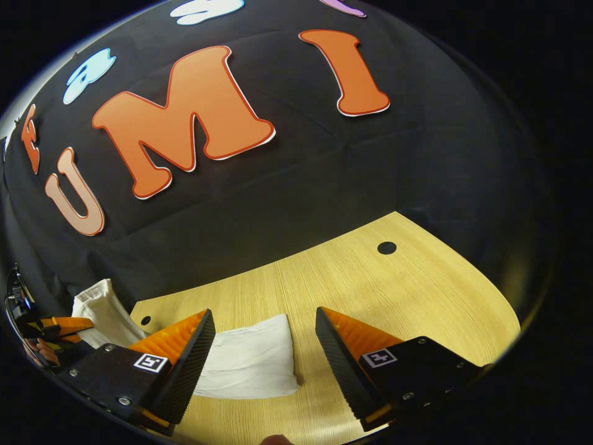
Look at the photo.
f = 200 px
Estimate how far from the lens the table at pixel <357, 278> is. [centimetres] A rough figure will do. 46
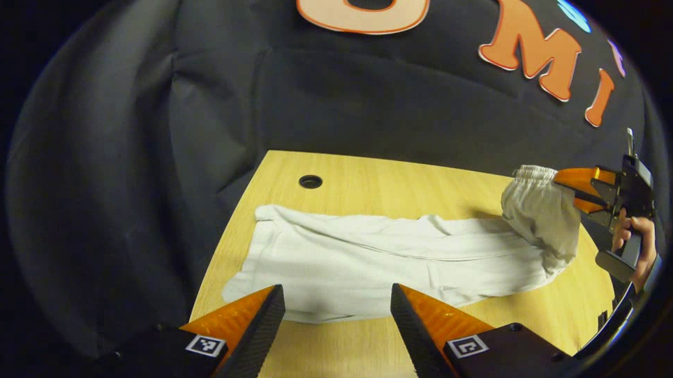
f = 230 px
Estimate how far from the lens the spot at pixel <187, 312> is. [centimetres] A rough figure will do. 61
